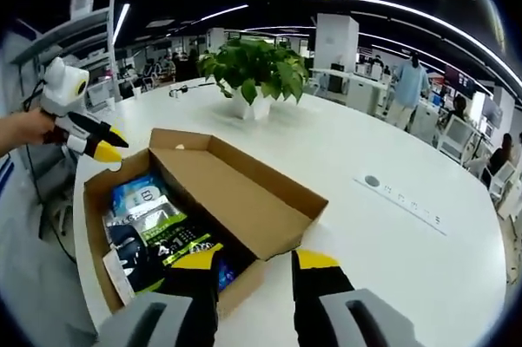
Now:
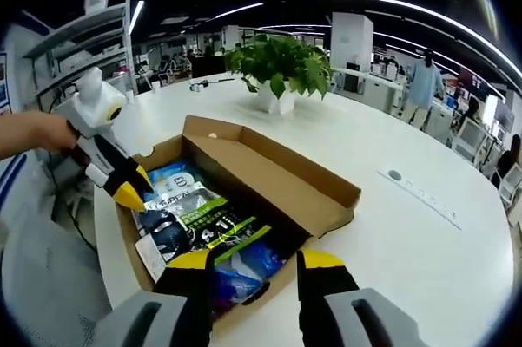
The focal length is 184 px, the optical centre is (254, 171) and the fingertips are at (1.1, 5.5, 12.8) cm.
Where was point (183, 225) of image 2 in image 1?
[144, 241]
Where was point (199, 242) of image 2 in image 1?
[156, 258]
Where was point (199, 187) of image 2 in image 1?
[163, 202]
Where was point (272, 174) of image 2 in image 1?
[234, 188]
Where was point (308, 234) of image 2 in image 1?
[255, 256]
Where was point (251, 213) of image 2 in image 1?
[206, 231]
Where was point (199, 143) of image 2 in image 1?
[162, 158]
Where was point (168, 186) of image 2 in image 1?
[136, 200]
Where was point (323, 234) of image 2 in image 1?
[272, 256]
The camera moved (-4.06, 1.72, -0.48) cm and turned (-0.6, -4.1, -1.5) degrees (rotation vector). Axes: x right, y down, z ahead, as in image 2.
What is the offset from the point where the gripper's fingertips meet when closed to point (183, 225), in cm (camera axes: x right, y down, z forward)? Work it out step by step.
In image 1: (144, 241)
Lens distortion: too large to triangulate
Estimated depth ~ 20.0 cm
Right of the camera ~ -8.4 cm
Down from the camera ~ 6.5 cm
Offset = (right, down, depth) - fingertips = (-8.4, 6.5, 20.0) - (1.1, 5.5, 12.8) = (-9.5, 1.0, 7.2) cm
Is that point where the fingertips would close? no
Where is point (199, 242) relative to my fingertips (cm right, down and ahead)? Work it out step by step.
In image 1: (156, 258)
Lens distortion: too large to triangulate
Estimated depth ~ 17.8 cm
Right of the camera ~ -5.8 cm
Down from the camera ~ 7.6 cm
Offset = (right, down, depth) - fingertips = (-5.8, 7.6, 17.8) - (1.1, 5.5, 12.8) = (-6.9, 2.1, 5.0) cm
Is that point where the fingertips would close? no
